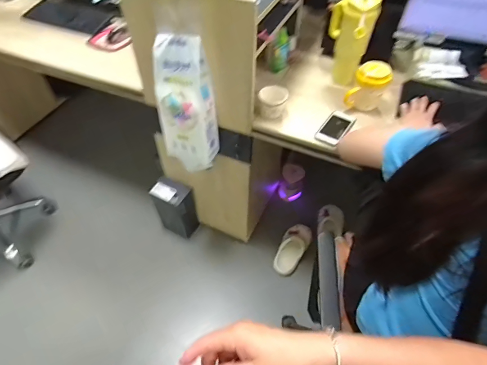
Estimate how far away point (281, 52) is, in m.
1.10
